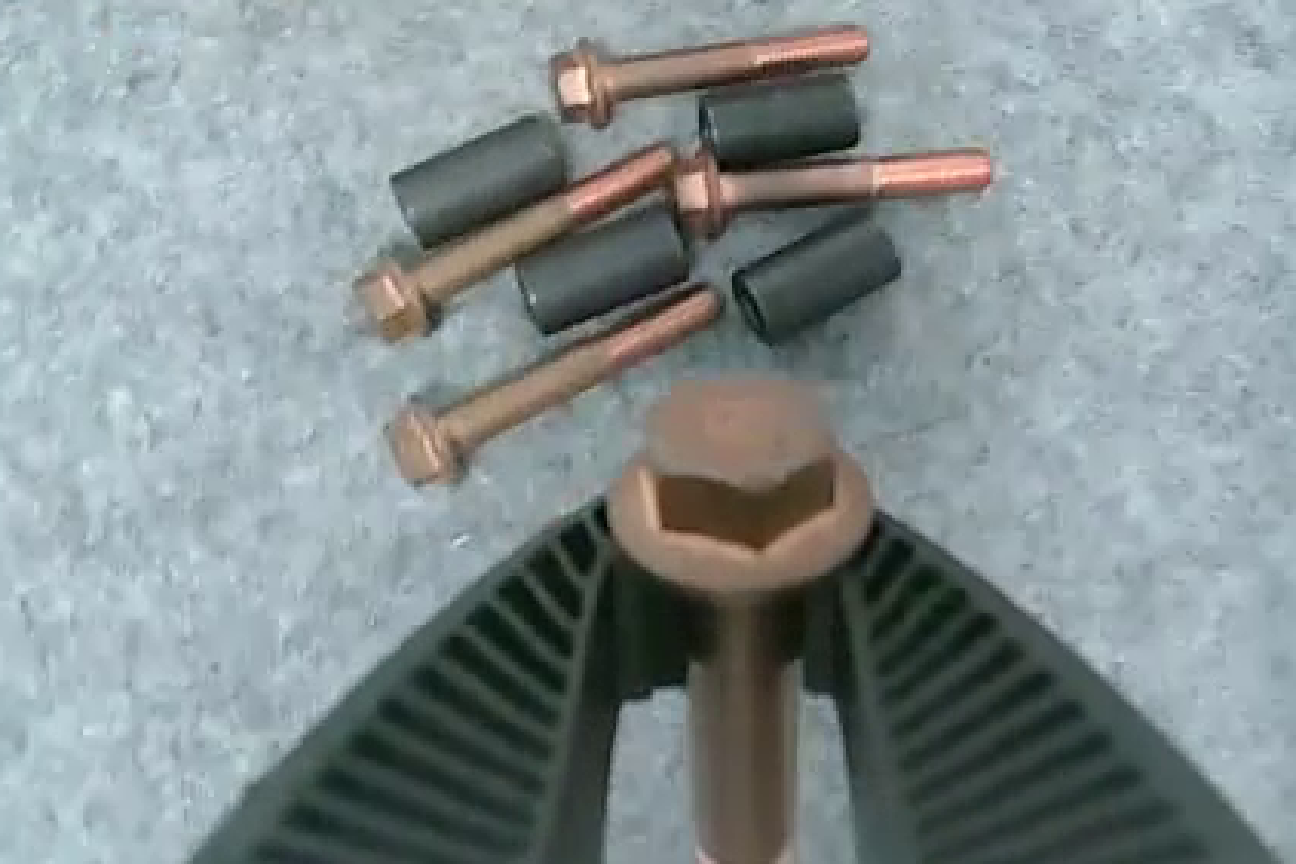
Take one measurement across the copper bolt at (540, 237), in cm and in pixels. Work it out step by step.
True size: about 7.0 cm
Edge pixels: (369, 313), (666, 182)
Apparent size = sqrt((666 - 369)^2 + (313 - 182)^2) = 325 px
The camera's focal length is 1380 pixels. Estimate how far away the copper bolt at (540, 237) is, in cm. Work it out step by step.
Depth = focal length * true size / apparent size = 1380 * 7.0 / 325 = 29.7 cm
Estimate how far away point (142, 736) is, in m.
0.262
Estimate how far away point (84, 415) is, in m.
0.281
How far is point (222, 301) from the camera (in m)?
0.293
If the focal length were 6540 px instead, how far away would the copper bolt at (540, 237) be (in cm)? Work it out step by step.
Depth = focal length * true size / apparent size = 6540 * 7.0 / 325 = 140.9 cm
